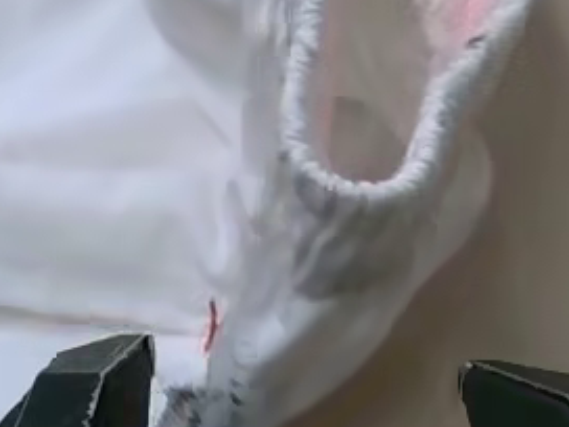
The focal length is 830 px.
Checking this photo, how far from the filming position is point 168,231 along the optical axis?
0.523ft

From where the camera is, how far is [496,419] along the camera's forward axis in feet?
0.299

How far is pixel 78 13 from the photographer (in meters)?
0.215

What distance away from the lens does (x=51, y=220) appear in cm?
17.2

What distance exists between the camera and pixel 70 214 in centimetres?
17.1

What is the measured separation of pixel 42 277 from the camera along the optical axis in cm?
16.9

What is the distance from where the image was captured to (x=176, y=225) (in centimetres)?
15.9

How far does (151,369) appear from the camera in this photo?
9.3 centimetres
